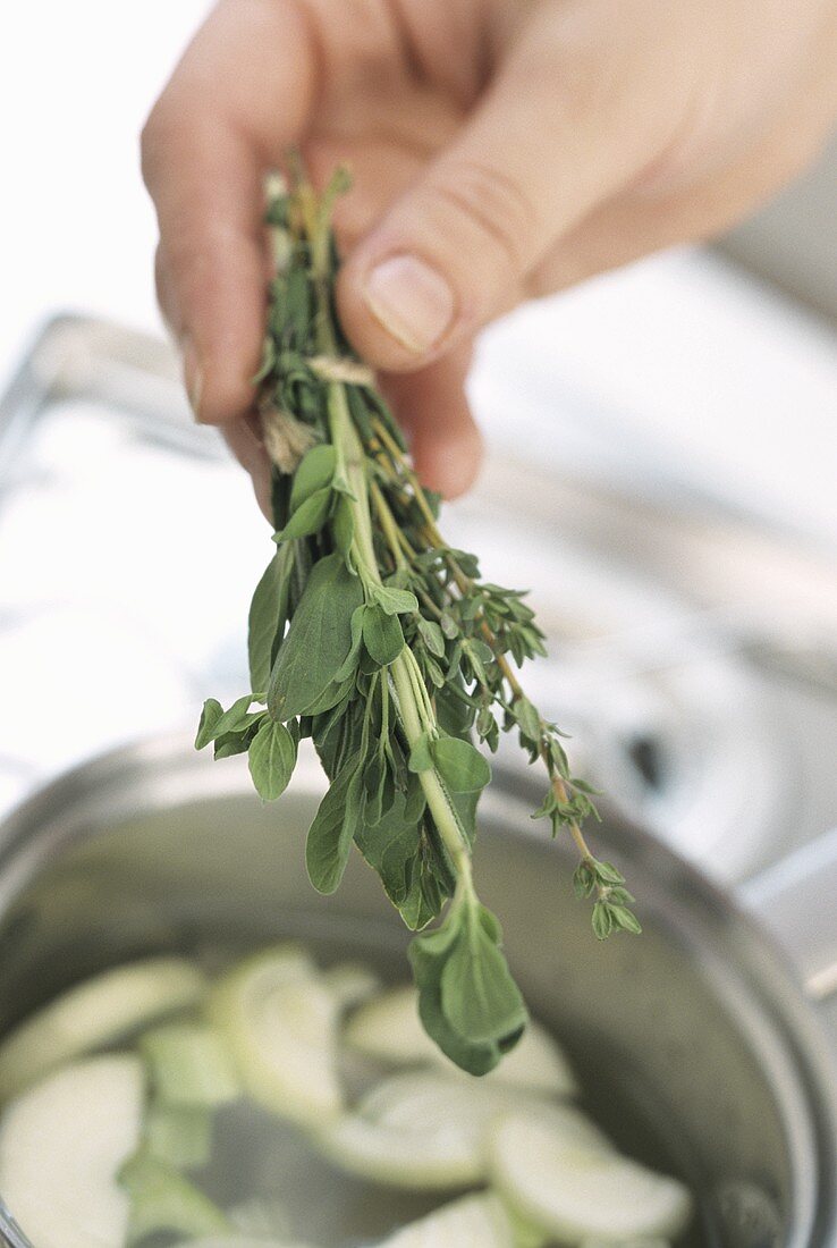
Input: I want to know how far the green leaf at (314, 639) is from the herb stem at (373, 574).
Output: Approx. 0.021 metres.
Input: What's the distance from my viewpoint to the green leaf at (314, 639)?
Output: Approx. 0.288 metres.
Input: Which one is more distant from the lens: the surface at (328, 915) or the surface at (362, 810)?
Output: The surface at (328, 915).
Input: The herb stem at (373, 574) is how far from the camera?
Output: Approx. 0.305 metres.
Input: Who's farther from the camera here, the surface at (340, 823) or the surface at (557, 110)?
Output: The surface at (557, 110).
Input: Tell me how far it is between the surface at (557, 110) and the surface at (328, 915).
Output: Approx. 0.182 metres.
